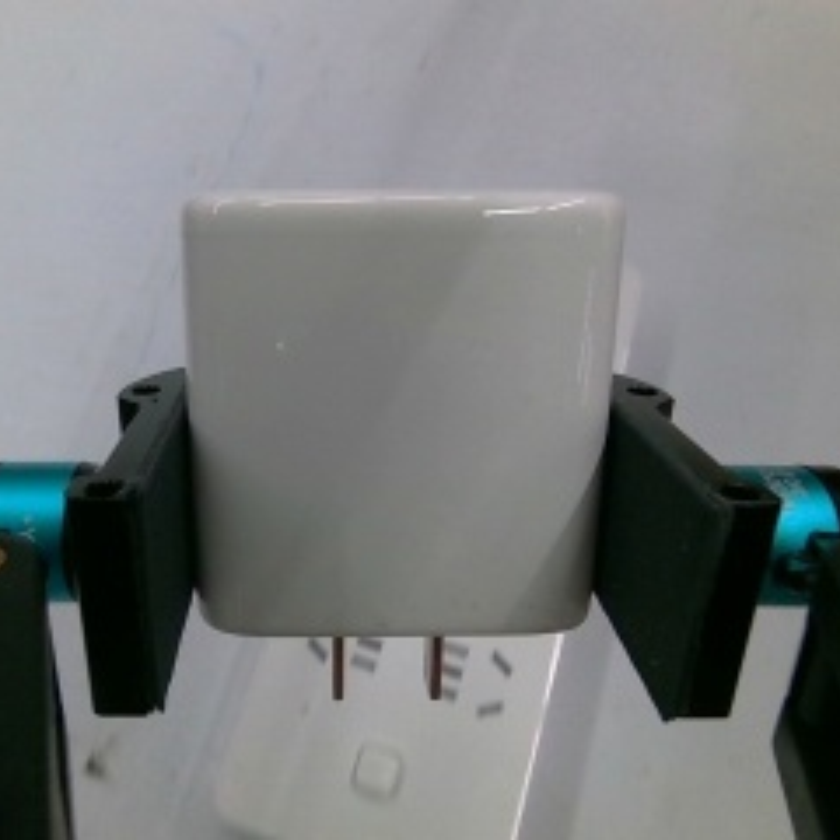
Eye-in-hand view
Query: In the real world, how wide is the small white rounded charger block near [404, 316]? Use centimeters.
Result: 5.2 centimeters.
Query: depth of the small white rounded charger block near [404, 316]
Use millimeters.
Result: 90 millimeters.
